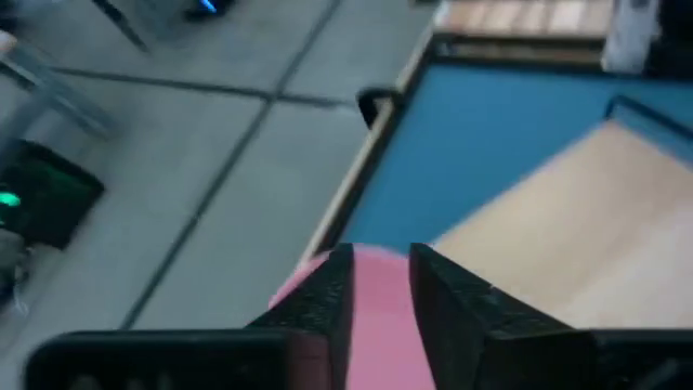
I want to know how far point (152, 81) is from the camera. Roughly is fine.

Point (152, 81) is at a depth of 2.9 m.

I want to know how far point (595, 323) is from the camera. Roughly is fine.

Point (595, 323) is at a depth of 0.3 m.

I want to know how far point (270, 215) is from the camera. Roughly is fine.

Point (270, 215) is at a depth of 1.8 m.

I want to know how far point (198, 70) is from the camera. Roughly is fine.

Point (198, 70) is at a depth of 2.7 m.

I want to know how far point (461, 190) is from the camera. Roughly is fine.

Point (461, 190) is at a depth of 0.5 m.

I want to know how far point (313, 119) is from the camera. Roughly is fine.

Point (313, 119) is at a depth of 2.0 m.

